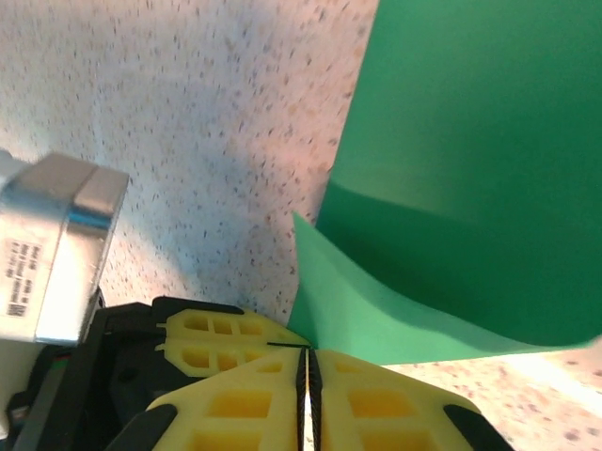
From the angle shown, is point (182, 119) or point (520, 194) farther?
point (182, 119)

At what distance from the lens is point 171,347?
0.437ft

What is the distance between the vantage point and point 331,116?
0.14 m

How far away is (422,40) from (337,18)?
33 mm

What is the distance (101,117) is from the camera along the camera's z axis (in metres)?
0.24

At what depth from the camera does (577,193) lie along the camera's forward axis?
9.5cm

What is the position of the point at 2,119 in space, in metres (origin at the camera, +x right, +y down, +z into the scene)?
(-0.290, -0.106, 0.353)

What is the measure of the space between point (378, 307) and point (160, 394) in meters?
0.08

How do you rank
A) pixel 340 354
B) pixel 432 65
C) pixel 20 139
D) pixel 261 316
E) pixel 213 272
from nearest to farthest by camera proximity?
pixel 340 354, pixel 432 65, pixel 261 316, pixel 213 272, pixel 20 139

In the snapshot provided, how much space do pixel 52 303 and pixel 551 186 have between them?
0.14m

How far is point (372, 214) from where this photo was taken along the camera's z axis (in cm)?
13.3

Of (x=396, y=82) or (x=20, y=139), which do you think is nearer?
(x=396, y=82)

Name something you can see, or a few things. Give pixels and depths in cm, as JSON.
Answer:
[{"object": "paper", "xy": [471, 141], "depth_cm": 10.8}]

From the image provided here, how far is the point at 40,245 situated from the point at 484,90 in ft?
0.41

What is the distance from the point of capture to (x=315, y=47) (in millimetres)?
134

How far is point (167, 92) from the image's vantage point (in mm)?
191

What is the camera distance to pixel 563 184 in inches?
3.81

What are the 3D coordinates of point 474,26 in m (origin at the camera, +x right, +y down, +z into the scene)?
(0.048, -0.057, 0.102)
